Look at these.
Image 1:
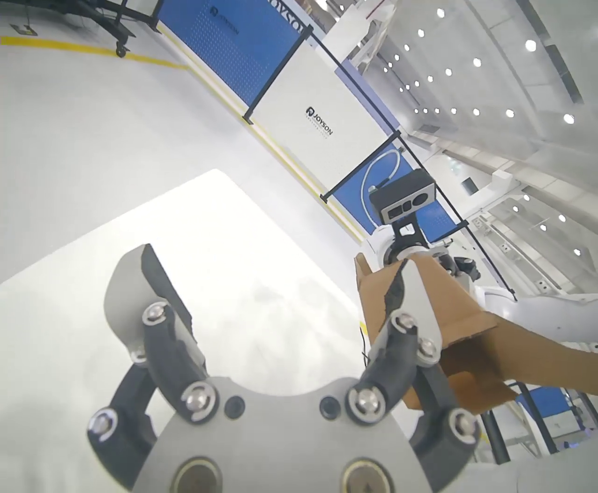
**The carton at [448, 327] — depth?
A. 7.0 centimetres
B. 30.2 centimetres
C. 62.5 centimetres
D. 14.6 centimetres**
D

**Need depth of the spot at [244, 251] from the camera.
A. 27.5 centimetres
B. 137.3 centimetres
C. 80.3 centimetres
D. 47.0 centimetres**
D

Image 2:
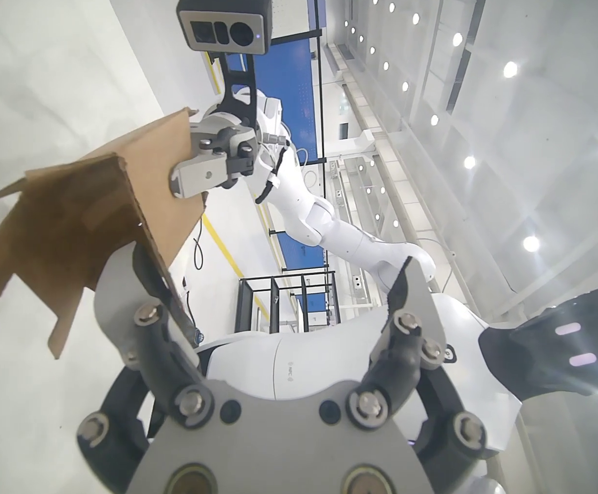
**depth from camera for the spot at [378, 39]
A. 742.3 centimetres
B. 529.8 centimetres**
B

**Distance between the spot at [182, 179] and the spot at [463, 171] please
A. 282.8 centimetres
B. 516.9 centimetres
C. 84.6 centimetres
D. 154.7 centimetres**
B

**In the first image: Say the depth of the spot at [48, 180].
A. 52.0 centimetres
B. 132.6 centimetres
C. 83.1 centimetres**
C

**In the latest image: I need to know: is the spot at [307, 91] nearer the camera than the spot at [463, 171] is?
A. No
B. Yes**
B

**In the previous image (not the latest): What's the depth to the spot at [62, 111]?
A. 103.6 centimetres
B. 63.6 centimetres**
A

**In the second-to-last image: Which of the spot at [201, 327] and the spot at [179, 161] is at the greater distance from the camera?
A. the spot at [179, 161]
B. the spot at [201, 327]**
A

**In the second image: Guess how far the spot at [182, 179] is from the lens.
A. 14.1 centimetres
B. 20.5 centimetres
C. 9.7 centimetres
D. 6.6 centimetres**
A

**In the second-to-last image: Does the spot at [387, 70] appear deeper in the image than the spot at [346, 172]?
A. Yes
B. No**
A

